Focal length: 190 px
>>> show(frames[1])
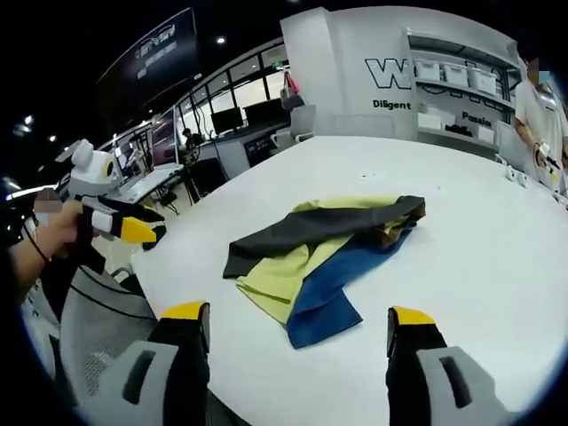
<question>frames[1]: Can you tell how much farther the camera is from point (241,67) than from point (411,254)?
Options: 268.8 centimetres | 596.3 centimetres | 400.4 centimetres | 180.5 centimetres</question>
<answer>268.8 centimetres</answer>
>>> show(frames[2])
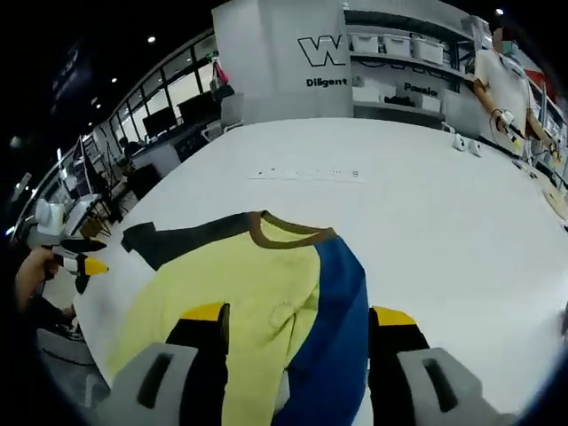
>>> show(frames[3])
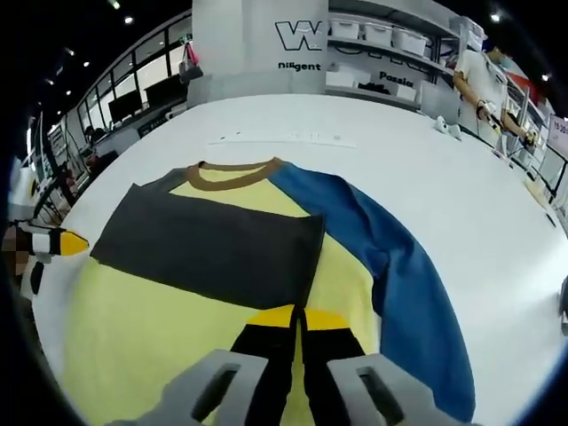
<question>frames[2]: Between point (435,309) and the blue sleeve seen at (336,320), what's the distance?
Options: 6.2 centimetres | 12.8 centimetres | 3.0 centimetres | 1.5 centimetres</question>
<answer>12.8 centimetres</answer>
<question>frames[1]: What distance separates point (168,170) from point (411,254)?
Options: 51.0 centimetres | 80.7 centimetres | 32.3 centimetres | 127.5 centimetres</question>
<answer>80.7 centimetres</answer>
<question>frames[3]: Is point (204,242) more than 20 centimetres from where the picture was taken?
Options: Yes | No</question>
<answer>No</answer>
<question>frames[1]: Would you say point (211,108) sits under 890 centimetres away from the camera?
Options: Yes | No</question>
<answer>Yes</answer>
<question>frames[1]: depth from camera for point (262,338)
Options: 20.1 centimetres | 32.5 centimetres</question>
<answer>20.1 centimetres</answer>
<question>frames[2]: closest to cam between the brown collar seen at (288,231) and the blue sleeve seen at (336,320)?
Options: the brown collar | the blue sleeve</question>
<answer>the blue sleeve</answer>
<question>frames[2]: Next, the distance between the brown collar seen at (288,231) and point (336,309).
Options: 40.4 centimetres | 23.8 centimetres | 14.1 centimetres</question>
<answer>14.1 centimetres</answer>
